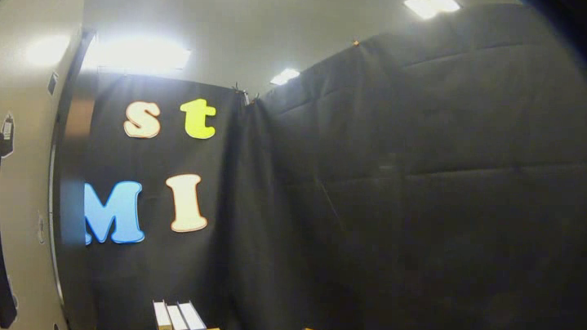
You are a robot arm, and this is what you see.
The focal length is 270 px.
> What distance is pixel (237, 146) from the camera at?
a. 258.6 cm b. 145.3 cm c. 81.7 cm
b. 145.3 cm
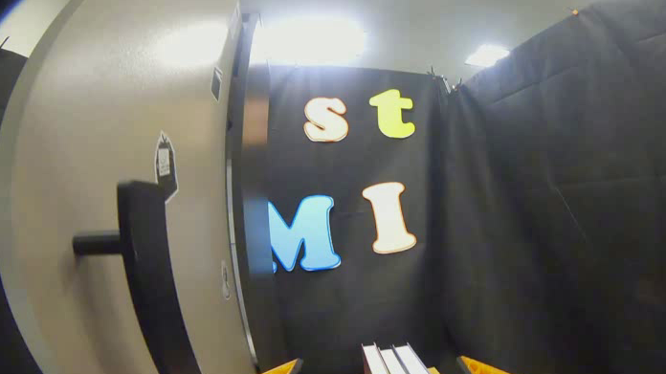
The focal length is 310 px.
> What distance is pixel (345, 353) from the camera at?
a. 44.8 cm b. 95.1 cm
b. 95.1 cm
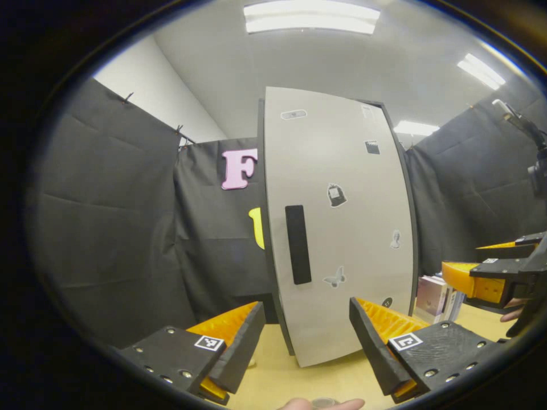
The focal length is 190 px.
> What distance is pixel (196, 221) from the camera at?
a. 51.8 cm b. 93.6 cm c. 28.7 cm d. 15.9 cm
b. 93.6 cm
